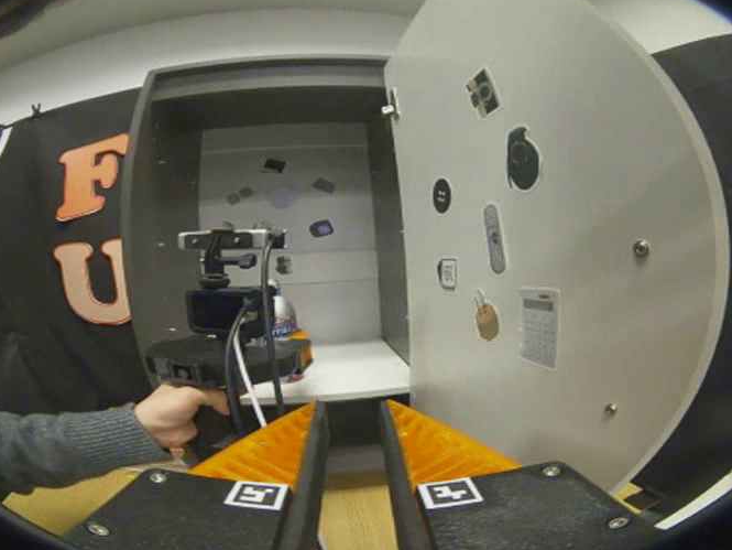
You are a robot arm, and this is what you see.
Query: What depth does the camera see pixel column 371, row 57 at in centimeters? Roughly is fine.
Result: The depth is 45 centimetres.
Query: what's the real distance pixel column 152, row 287 to pixel column 210, row 159
I need it in centimeters. Roughly is fine.
Result: roughly 41 centimetres
Query: distance from camera to pixel column 314, row 384 in centimeters? Roughly is fine.
Result: Somewhere near 55 centimetres.
Query: Find the depth of pixel column 152, row 287. I need it in centimeters. Roughly is fine.
Result: About 44 centimetres from the camera.
Query: Which lies at the greater depth: pixel column 362, row 249 or pixel column 499, row 506?
Result: Pixel column 362, row 249 is further.
Query: Pixel column 68, row 308: less than 200 centimetres from camera?
Result: yes
